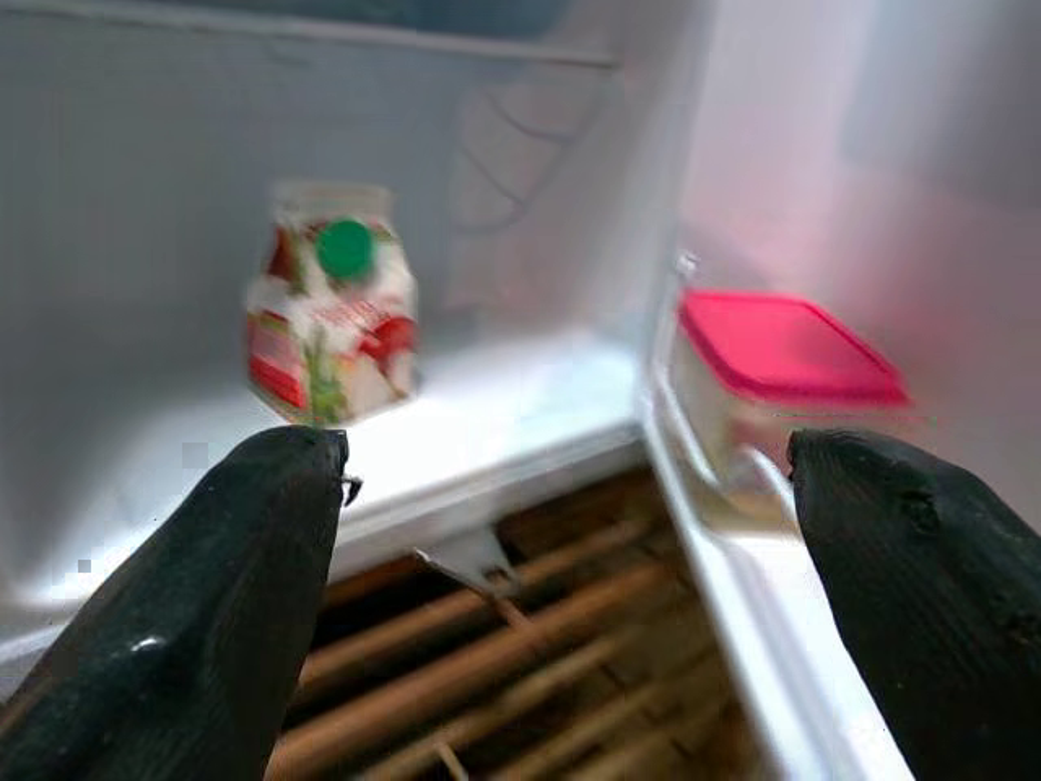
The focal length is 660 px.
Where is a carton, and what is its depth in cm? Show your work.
Pixel: (334, 301)
Edge pixels: (246, 305), (415, 305)
Size in pixels = 415 - 246 = 169 px
True size ≈ 8.5 cm
Depth = focal length · true size / size in pixels = 660 · 8.5 / 169 = 33.2 cm
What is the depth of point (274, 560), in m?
0.070
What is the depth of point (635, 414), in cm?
39.1
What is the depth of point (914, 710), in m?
0.071
